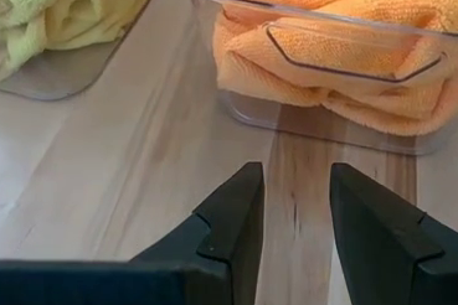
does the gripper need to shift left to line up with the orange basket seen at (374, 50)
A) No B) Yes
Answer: A
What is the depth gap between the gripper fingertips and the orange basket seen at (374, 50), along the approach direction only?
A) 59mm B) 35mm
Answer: A
